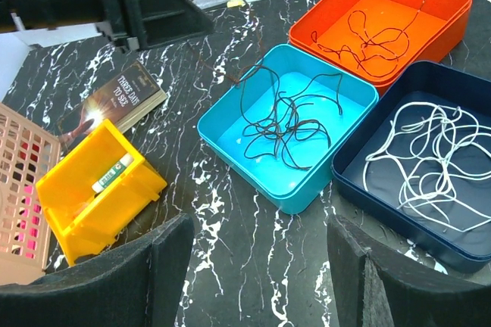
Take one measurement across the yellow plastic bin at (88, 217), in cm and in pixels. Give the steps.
True size ≈ 13.2 cm
Opposite edges: (61, 161), (122, 228)
Apparent size = √((122 − 61)² + (228 − 161)²) = 91 px
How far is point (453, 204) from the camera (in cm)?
36.2
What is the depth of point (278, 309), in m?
0.374
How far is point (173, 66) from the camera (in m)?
0.623
